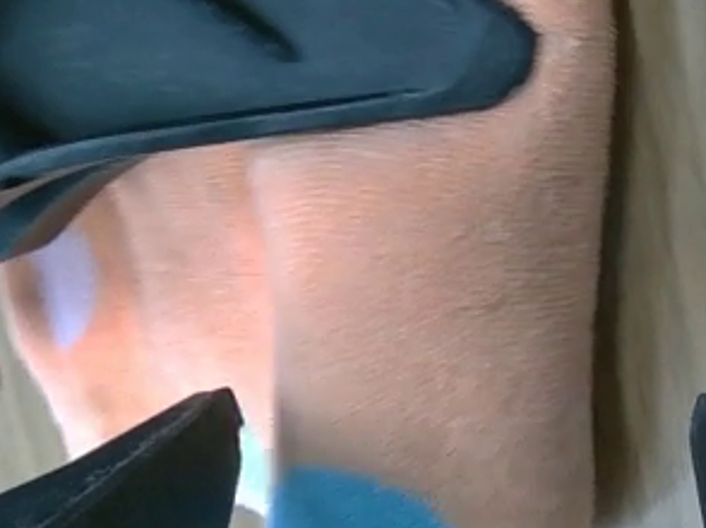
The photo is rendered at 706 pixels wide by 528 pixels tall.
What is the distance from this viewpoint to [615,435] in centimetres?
17.0

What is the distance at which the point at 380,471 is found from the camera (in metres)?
0.156

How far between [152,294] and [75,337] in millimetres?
39

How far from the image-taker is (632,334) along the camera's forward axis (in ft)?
0.536

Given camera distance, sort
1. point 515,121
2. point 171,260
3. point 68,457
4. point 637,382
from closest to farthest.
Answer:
point 515,121 < point 637,382 < point 171,260 < point 68,457

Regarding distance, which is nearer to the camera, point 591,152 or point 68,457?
point 591,152

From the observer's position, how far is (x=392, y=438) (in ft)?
0.510

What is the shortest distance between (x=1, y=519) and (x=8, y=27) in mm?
86

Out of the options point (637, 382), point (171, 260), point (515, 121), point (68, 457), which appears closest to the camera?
point (515, 121)

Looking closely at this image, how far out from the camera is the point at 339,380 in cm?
15.8

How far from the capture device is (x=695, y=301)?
0.153 meters

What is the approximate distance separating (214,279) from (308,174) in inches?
2.86

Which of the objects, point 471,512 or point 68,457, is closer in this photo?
point 471,512

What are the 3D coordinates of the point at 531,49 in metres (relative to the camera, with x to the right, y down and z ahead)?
(0.027, -0.032, 0.139)

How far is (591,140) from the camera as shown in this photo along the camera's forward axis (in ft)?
0.485

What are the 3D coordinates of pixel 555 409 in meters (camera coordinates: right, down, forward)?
(0.034, 0.024, 0.153)

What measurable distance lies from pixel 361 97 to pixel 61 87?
4.8 centimetres

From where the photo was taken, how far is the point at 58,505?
0.333 ft

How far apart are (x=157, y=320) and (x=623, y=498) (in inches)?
4.91

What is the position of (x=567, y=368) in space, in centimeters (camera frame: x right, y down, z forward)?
(3.6, 1.7, 15.4)

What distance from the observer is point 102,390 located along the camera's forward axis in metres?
0.265

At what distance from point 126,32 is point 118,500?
0.075 meters

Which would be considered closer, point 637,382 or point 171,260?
point 637,382
